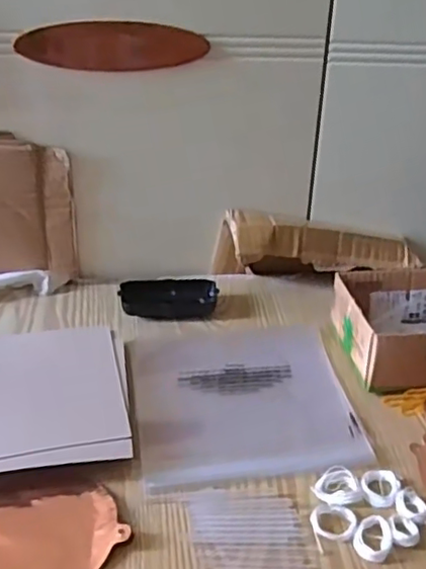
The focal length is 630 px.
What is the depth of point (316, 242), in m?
0.755
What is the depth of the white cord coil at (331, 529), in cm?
48.9
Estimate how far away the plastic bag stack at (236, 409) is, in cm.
61.1
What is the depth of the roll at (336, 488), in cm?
51.6
